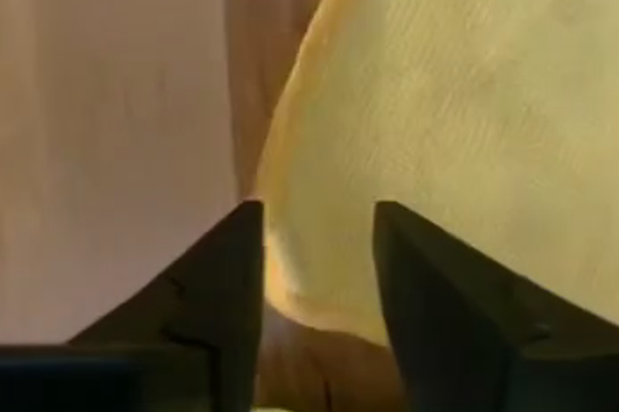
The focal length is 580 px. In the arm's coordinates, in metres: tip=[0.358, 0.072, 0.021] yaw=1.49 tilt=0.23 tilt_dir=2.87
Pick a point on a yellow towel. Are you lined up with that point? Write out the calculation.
Yellow towel: pixel (566, 82)
Where the gripper would land: (311, 190)
Offset right in the picture ≈ 0.063 m
Offset up in the picture ≈ 0.026 m
Picture right, in the arm's axes = (cos(yaw), sin(yaw)) = (cos(1.49), sin(1.49)) = (0.081, 0.997)
Picture up, in the arm's axes = (-sin(yaw), cos(yaw)) = (-0.997, 0.081)
Move = offset right · picture right + offset up · picture up = 0.063 · (0.081, 0.997) + 0.026 · (-0.997, 0.081) = (-0.021, 0.065) m
New position = tip + move = (0.358, 0.072) + (-0.021, 0.065) = (0.337, 0.137) m
Distance to move = √((-0.021)² + 0.065²) = 0.068 m
Lined up (within 0.02 m)? 0.068 ≥ 0.02, so no
